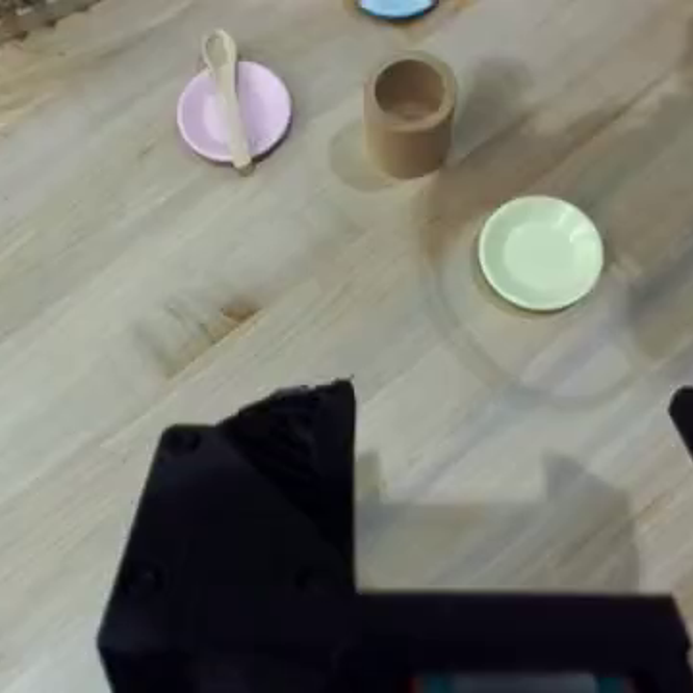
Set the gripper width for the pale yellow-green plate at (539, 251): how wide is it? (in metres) Something like 0.082 m.
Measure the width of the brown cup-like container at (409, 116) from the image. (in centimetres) roughly 5.7 cm
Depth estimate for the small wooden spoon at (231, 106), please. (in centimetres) About 48.9 cm from the camera.
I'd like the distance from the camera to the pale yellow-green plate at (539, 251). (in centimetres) It's 46.1 cm away.
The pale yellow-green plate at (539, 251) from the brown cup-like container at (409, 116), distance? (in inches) roughly 4.9 in
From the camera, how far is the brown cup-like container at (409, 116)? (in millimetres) I'd say 466 mm.
